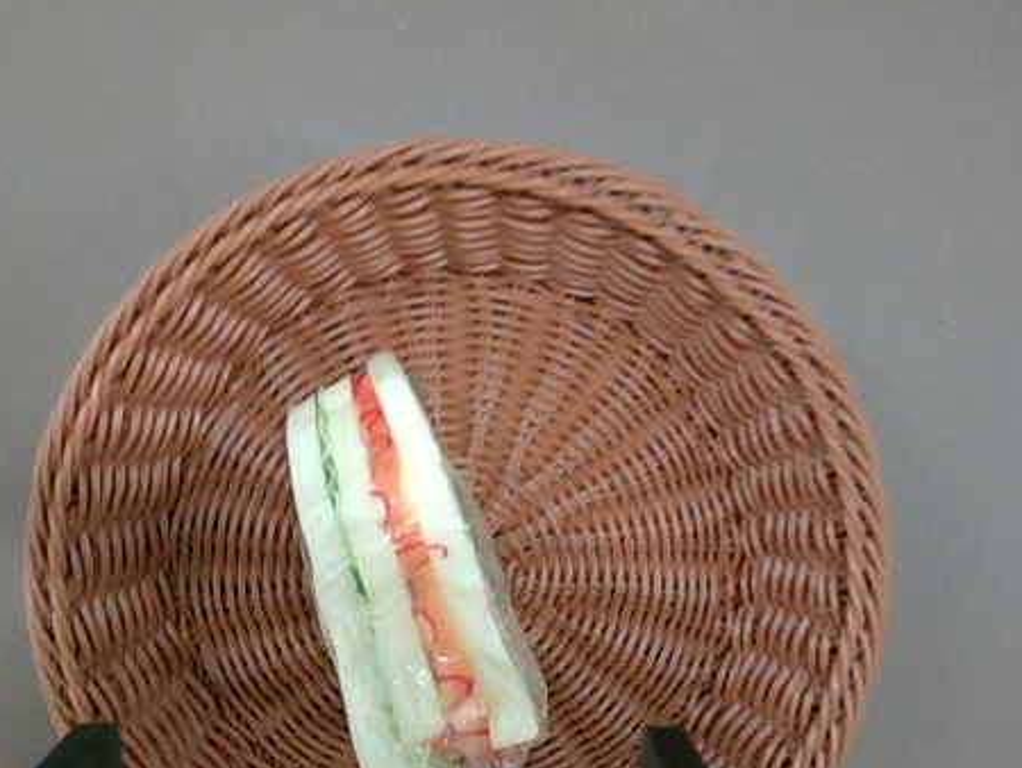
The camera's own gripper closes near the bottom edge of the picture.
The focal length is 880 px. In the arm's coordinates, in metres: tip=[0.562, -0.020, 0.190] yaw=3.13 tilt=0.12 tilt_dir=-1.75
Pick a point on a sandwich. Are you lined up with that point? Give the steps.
Sandwich: pixel (409, 585)
Where the gripper would land: (402, 640)
Error right in the image ≈ 0.002 m
Error up in the image ≈ 0.013 m
Image right, in the arm's axes = (cos(yaw), sin(yaw)) = (cos(3.13), sin(3.13)) = (-1.000, 0.012)
Image up, in the arm's axes = (-sin(yaw), cos(yaw)) = (-0.012, -1.000)
Move = error right × image right + error up × image up = 0.002 × (-1.000, 0.012) + 0.013 × (-0.012, -1.000) = (-0.002, -0.013) m
Goal = tip + move = (0.562, -0.020) + (-0.002, -0.013) = (0.560, -0.033) m
Length of the move = √((-0.002)² + (-0.013)²) = 0.013 m
Lined up (within 0.02 m)? 0.013 < 0.02, so yes
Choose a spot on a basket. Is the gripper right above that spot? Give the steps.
Basket: pixel (721, 380)
Where the gripper would land: (402, 640)
Error right in the image ≈ 0.115 m
Error up in the image ≈ 0.072 m
Image right, in the arm's axes = (cos(yaw), sin(yaw)) = (cos(3.13), sin(3.13)) = (-1.000, 0.012)
Image up, in the arm's axes = (-sin(yaw), cos(yaw)) = (-0.012, -1.000)
Move = error right × image right + error up × image up = 0.115 × (-1.000, 0.012) + 0.072 × (-0.012, -1.000) = (-0.116, -0.071) m
Goal = tip + move = (0.562, -0.020) + (-0.116, -0.071) = (0.446, -0.091) m
Length of the move = √((-0.116)² + (-0.071)²) = 0.136 m
Lined up (within 0.02 m)? 0.136 ≥ 0.02, so no
